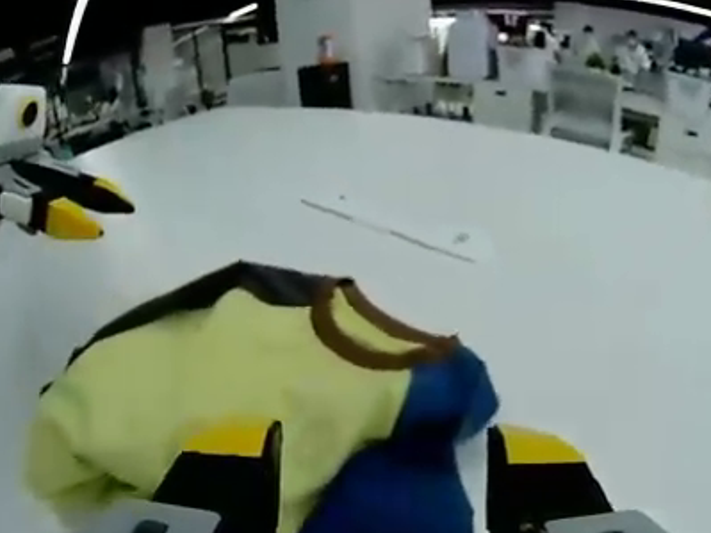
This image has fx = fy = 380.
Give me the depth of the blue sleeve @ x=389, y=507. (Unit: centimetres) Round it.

The blue sleeve @ x=389, y=507 sits about 16 cm away.

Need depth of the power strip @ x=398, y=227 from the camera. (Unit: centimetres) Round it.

45 cm or so.

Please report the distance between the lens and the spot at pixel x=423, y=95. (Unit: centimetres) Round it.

About 271 cm.

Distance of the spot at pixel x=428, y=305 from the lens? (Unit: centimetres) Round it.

Approximately 32 cm.

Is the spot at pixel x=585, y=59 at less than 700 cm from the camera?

yep

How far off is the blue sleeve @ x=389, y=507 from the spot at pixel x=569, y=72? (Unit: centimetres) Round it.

Around 220 cm.

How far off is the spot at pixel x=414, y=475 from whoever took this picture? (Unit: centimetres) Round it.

17 cm or so.

